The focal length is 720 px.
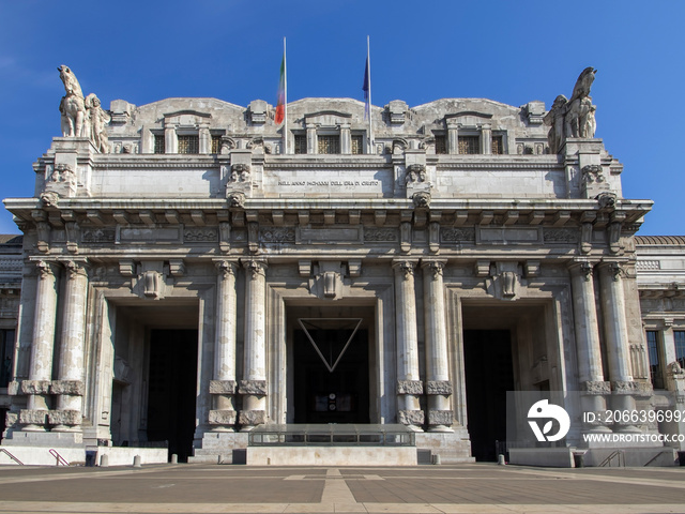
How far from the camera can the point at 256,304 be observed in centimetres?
3107

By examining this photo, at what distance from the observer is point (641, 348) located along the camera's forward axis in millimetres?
31581

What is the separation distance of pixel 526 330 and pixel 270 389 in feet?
43.9

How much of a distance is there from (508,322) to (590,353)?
6.64 m

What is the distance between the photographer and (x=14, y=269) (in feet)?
132

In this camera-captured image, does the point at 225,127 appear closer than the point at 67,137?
No

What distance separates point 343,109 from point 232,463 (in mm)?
21220

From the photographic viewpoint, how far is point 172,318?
3572 cm

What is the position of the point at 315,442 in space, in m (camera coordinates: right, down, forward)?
(-0.99, 6.71, 26.20)

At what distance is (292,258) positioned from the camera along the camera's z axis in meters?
31.7

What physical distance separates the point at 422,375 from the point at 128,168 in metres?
16.2

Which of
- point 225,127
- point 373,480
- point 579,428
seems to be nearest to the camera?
point 373,480

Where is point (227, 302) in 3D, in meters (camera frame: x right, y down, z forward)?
(-4.93, 1.95, 31.06)

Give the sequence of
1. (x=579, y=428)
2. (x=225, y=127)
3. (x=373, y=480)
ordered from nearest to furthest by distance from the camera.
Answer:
(x=373, y=480)
(x=579, y=428)
(x=225, y=127)

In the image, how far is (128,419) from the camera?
34052mm

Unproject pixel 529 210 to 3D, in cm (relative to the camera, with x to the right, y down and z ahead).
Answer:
(805, -201, 3129)

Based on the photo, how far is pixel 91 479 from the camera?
15866 mm

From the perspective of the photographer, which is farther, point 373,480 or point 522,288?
point 522,288

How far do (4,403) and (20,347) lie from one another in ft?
27.2

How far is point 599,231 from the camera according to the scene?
3246cm

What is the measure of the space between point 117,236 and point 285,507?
79.0ft

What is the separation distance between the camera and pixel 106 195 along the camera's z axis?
32.9 meters

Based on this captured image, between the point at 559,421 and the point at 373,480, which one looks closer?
the point at 373,480
